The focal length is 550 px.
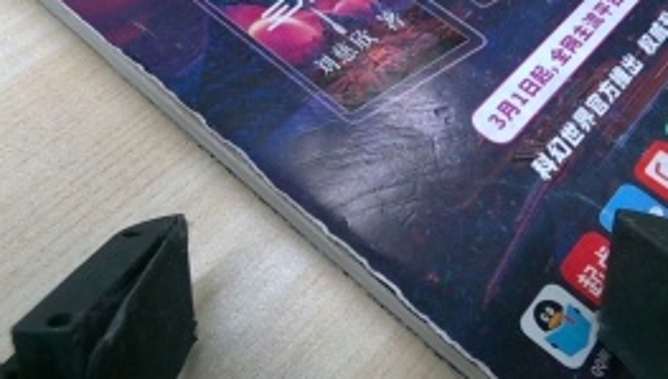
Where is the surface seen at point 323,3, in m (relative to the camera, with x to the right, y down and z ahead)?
(-0.002, -0.044, 0.134)

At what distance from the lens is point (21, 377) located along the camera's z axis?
0.06 m

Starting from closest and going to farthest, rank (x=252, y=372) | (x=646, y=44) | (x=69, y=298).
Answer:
(x=69, y=298)
(x=252, y=372)
(x=646, y=44)

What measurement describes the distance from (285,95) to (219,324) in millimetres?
50

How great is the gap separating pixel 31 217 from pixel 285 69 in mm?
61

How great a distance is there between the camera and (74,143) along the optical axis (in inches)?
4.82

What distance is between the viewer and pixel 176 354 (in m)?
0.08

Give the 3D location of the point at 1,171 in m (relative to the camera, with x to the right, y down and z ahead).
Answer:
(-0.070, -0.004, 0.119)

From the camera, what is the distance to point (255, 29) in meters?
0.13

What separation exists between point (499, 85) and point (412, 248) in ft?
0.15

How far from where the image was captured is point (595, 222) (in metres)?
0.11

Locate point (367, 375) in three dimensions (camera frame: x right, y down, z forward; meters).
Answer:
(0.006, 0.035, 0.101)

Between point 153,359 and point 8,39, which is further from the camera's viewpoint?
point 8,39

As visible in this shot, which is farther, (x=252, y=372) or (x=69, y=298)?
(x=252, y=372)

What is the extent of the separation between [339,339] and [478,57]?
7.1 centimetres

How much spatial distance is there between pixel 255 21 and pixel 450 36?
0.151ft

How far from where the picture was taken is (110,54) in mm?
127

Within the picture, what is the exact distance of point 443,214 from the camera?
4.27 inches

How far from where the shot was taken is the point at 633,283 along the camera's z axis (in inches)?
3.11

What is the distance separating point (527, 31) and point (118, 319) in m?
0.11

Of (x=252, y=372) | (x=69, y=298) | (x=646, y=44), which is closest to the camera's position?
(x=69, y=298)

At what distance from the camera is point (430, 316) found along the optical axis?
9.8 centimetres

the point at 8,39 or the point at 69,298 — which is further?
the point at 8,39
